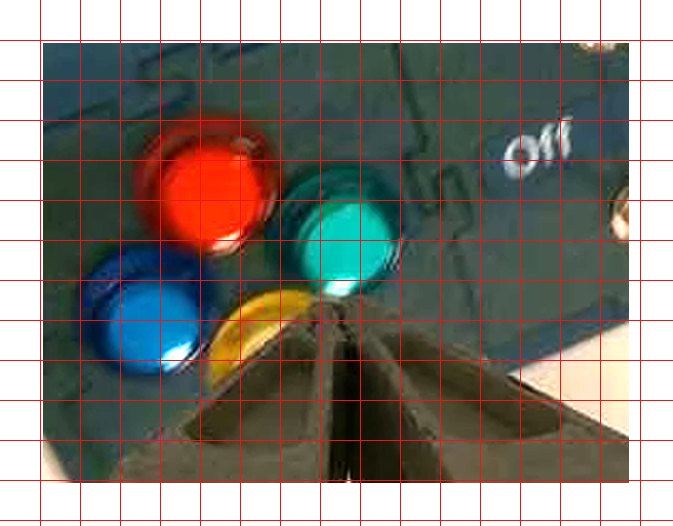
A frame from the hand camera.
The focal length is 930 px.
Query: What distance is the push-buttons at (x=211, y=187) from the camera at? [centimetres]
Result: About 19.5 centimeters.
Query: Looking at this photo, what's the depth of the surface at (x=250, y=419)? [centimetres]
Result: About 9.5 centimeters.
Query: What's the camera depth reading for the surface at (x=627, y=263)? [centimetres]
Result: About 24.5 centimeters.
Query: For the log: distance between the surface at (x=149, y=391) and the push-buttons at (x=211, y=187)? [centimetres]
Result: About 5.7 centimeters.
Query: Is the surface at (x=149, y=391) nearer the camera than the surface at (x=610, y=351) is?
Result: Yep.
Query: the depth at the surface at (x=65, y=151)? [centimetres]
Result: About 19.2 centimeters.
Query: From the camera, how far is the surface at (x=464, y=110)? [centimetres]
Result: About 21.4 centimeters.
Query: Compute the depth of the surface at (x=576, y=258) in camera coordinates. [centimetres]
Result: About 24.0 centimeters.
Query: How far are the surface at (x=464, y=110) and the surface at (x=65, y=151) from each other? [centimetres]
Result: About 9.0 centimeters.
